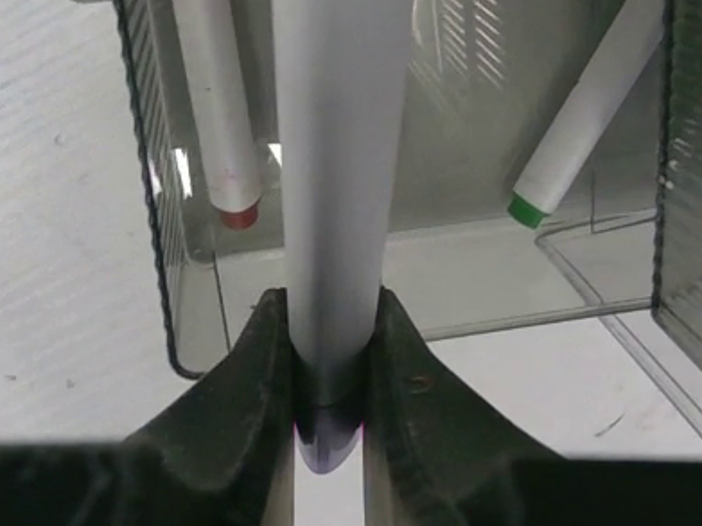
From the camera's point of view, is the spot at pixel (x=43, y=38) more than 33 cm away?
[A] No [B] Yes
[A] No
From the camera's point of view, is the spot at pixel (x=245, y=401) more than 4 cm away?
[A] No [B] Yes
[B] Yes
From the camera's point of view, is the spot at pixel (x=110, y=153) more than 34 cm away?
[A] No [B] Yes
[A] No
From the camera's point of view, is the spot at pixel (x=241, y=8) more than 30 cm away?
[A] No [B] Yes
[A] No
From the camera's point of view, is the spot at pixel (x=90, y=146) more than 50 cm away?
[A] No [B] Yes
[A] No
